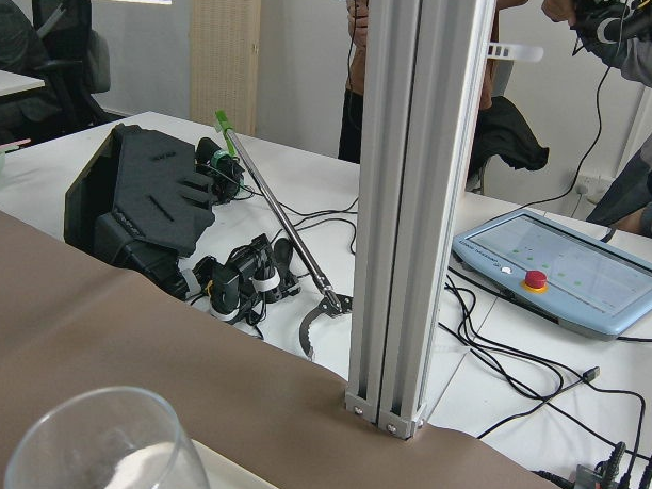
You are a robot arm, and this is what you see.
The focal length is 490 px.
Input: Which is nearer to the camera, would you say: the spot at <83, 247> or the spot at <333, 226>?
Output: spot at <83, 247>
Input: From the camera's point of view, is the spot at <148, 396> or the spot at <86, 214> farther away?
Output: spot at <86, 214>
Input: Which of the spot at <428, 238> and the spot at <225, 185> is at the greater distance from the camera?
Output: spot at <225, 185>
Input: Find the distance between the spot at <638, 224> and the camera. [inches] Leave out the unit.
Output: 38.6
